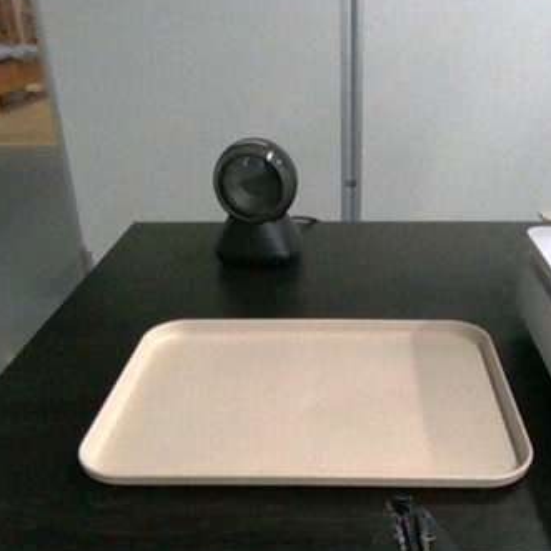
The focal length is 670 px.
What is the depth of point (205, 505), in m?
0.42
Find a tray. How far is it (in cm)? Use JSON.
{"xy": [220, 400], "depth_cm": 51.6}
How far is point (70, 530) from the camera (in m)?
0.40
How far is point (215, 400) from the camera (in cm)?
51.6
